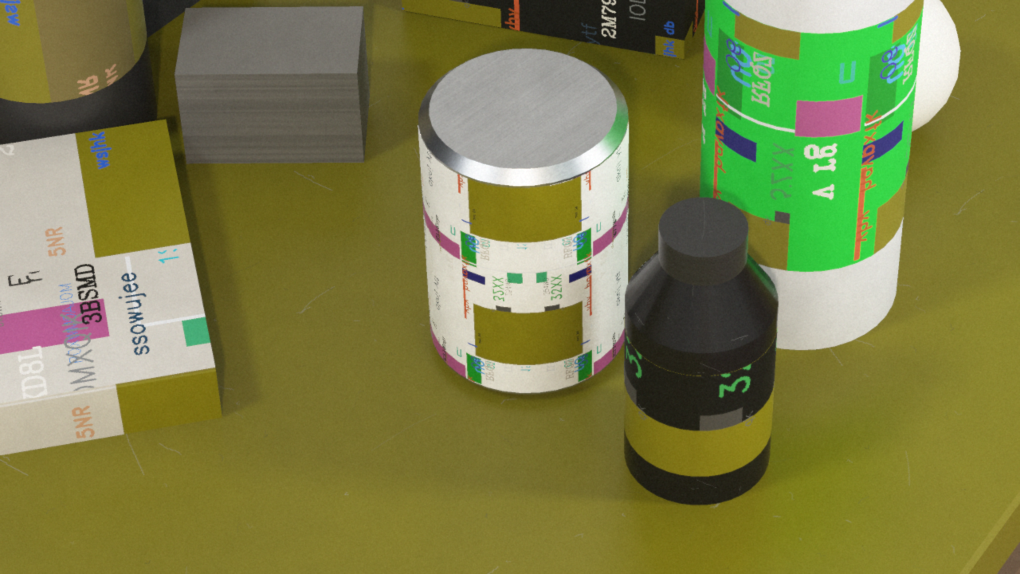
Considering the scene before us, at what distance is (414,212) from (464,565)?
0.610ft

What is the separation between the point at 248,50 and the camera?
112.6cm

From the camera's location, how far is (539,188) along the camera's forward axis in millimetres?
974

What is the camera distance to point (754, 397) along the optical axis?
0.978 m

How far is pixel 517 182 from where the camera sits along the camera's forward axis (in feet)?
3.190

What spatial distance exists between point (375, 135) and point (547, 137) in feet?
0.610

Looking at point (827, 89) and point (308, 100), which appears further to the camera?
point (308, 100)

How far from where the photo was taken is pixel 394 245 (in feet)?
3.638

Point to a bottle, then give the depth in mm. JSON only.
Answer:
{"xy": [700, 359], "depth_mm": 956}

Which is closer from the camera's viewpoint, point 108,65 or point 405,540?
point 405,540

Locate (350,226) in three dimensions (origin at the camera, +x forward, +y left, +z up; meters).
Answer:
(1.118, 0.063, 0.024)

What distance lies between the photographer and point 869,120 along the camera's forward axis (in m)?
0.991

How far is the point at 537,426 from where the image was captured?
1036 millimetres

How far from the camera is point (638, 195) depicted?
1.127 metres

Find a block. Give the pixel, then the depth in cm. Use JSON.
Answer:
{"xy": [273, 84], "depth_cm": 111.9}

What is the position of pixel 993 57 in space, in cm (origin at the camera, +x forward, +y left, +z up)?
(118.5, -20.1, 9.6)

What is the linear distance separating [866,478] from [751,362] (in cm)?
7.9

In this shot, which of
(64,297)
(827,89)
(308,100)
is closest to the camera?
(827,89)

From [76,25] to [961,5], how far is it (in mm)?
378
